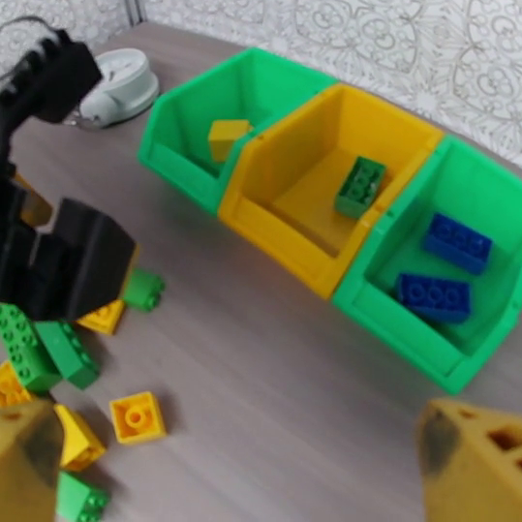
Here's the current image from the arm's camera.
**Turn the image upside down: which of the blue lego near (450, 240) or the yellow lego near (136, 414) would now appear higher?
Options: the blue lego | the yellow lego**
the yellow lego

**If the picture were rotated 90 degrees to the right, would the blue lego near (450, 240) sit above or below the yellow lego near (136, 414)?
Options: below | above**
below

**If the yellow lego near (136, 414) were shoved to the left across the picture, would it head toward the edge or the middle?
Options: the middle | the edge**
the edge

